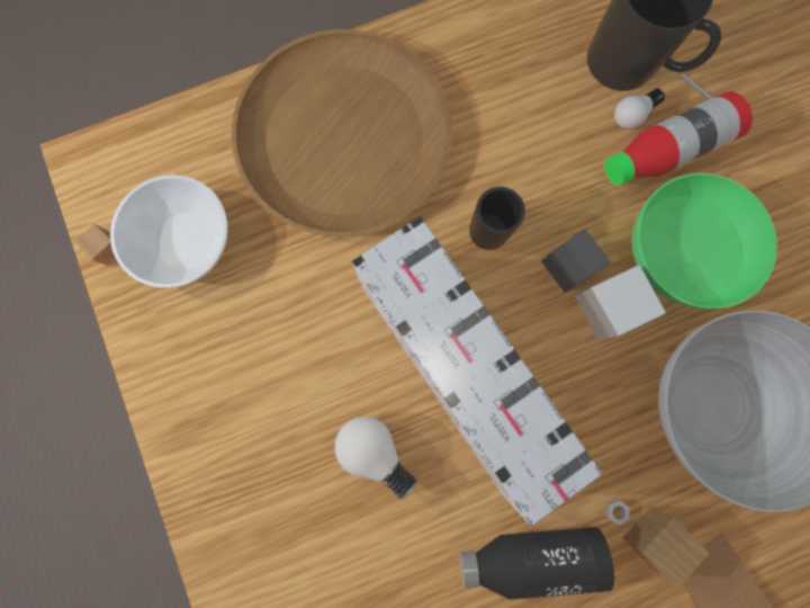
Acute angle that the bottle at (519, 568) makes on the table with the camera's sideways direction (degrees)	4
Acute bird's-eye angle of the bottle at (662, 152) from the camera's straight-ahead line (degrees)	62
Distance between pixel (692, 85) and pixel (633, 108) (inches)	3.8
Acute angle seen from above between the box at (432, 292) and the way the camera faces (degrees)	36
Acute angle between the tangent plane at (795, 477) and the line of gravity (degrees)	26
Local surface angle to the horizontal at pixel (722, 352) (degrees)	49
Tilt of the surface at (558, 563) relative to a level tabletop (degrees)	16
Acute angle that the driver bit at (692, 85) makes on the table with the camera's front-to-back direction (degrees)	49
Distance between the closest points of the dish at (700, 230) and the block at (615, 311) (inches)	0.4
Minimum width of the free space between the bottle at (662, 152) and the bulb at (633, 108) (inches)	0.4
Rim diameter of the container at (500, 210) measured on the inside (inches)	1.5
